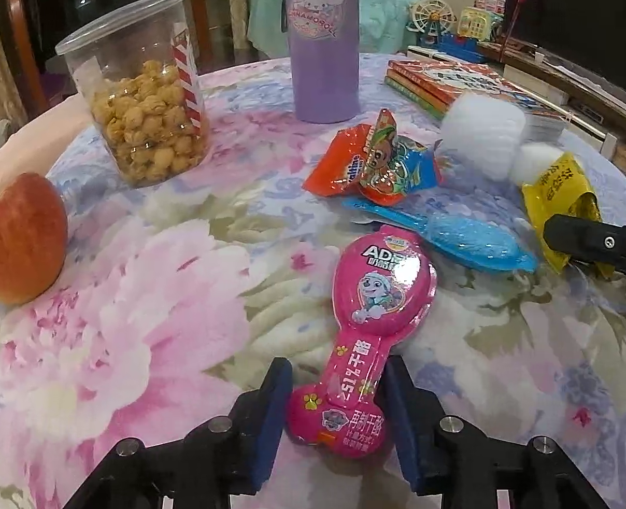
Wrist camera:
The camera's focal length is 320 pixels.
- how far is the purple tumbler located at 322,33 from the blue spoon-shaped wrapper located at 459,235 in real life
Round it.
- approx. 20cm
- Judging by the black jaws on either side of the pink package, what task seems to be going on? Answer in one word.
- Grasping
- Looking at this photo, what's the depth of the spot at pixel 174,73? Round it.
- approx. 19cm
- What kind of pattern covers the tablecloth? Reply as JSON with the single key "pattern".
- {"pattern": "floral"}
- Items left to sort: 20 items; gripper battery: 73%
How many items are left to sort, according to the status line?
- There are 20 items left to sort.
- How far back is the popcorn jar located at 138,95 relative to the blue spoon-shaped wrapper located at 459,235, as seen by the camera? Round it.
- approx. 4cm
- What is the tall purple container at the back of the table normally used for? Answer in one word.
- Drinking
